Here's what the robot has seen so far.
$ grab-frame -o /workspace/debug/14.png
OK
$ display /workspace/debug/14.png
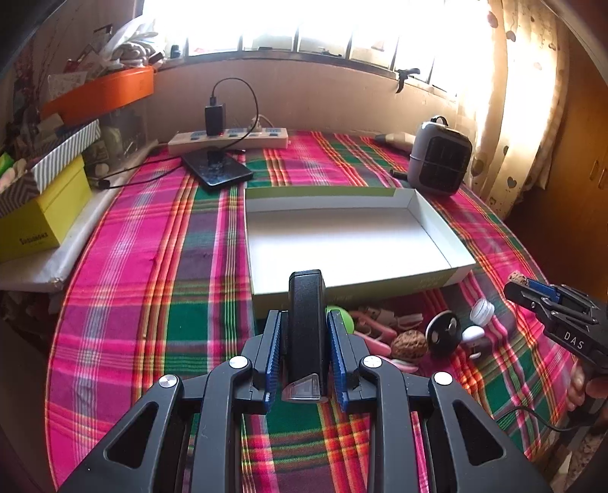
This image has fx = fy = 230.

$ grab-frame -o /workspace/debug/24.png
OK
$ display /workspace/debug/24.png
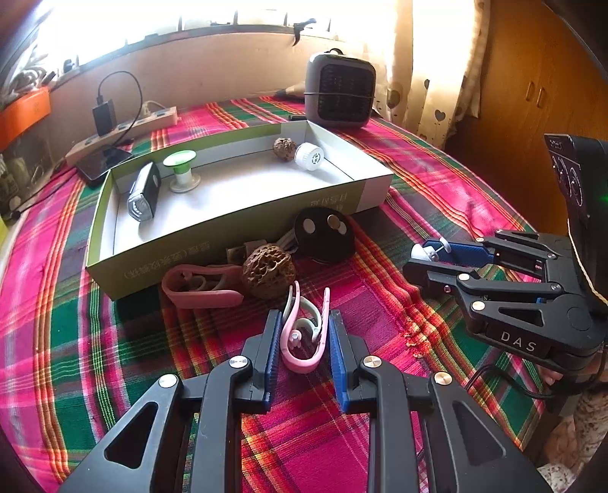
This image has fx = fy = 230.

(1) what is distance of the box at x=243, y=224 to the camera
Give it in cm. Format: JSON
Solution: {"result_cm": 13.9}
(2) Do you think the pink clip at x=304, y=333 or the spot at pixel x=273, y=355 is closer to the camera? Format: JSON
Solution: {"result": "spot at pixel x=273, y=355"}
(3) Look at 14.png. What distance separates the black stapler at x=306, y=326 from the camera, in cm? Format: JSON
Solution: {"result_cm": 10.5}
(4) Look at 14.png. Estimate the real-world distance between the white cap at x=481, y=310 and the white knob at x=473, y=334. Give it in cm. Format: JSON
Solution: {"result_cm": 3.7}
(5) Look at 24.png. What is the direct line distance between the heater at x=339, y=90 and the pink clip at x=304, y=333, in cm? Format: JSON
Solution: {"result_cm": 35.4}
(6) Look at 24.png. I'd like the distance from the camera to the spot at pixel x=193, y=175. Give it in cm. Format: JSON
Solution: {"result_cm": 21.3}
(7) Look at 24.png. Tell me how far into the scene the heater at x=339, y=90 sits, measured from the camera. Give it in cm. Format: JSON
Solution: {"result_cm": 29.4}
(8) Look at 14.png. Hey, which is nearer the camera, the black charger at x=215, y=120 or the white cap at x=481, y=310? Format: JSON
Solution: {"result": "white cap"}
